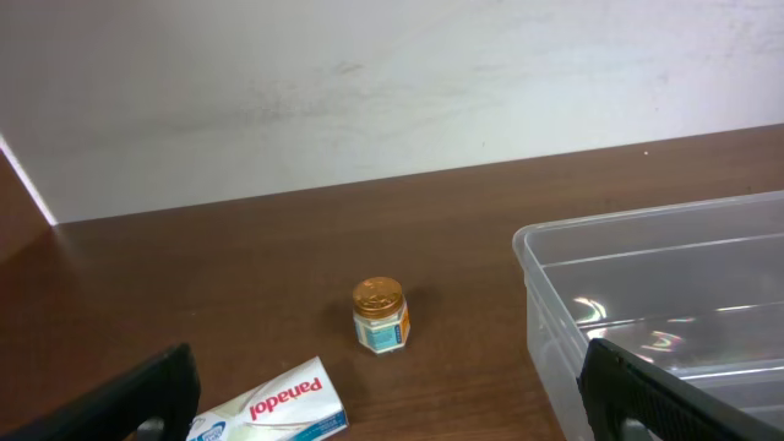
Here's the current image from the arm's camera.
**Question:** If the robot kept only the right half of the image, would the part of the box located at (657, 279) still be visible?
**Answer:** yes

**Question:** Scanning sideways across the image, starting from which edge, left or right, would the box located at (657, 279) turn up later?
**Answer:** left

